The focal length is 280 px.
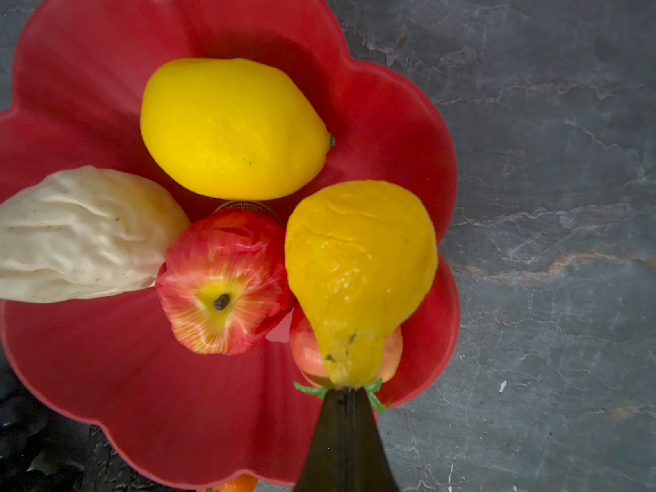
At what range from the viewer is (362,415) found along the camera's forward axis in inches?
3.03

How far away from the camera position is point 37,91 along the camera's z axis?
0.455 ft

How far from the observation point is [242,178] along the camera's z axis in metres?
0.126

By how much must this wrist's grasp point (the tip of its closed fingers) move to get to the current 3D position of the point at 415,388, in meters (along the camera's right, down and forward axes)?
(0.041, 0.020, 0.047)

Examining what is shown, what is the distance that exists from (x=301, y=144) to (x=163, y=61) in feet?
0.278

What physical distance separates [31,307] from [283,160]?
16.8 cm

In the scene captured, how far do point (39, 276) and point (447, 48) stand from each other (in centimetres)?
23.1

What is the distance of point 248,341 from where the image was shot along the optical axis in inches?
5.12

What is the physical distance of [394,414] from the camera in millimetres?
203

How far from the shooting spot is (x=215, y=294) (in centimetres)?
12.6

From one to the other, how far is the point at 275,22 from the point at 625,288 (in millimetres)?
253

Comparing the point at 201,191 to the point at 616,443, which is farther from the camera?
the point at 616,443

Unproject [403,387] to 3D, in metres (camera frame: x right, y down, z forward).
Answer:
(0.040, 0.070, 0.144)

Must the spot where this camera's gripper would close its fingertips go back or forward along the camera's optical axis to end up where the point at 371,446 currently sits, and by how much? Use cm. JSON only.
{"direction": "back", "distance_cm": 2.8}

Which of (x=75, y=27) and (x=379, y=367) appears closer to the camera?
(x=379, y=367)

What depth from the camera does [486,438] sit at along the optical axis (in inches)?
7.80

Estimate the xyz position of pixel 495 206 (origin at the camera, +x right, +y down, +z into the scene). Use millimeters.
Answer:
(107, -23, 170)

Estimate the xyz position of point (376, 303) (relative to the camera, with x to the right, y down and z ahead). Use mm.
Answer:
(15, 17, 85)

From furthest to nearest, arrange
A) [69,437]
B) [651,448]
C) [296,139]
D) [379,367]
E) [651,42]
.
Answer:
[69,437], [651,448], [651,42], [296,139], [379,367]

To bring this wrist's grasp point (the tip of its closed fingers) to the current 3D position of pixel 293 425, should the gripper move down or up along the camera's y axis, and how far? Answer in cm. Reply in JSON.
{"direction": "down", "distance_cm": 5.4}

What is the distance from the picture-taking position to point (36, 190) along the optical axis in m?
0.124

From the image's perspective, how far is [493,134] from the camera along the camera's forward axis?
162 millimetres

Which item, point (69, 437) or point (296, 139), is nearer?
point (296, 139)

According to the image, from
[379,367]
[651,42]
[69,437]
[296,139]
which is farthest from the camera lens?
[69,437]

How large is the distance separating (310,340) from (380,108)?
0.353 feet

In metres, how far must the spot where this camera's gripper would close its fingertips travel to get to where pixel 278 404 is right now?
0.105

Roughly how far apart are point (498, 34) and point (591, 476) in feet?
0.966
